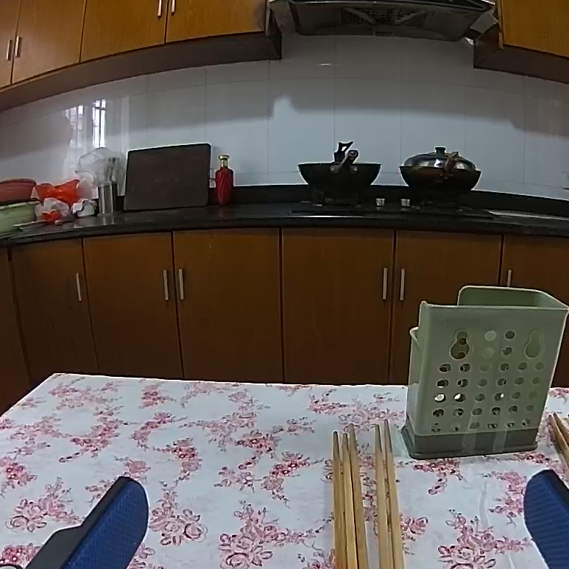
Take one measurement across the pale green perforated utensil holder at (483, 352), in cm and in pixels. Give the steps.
True size ≈ 15.6 cm
Edge pixels: (479, 454), (492, 287)
Size in the image = √((492 - 479)² + (454 - 287)²) = 168 px
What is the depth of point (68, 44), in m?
1.362
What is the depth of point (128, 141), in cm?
186.8
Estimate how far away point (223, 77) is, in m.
1.780
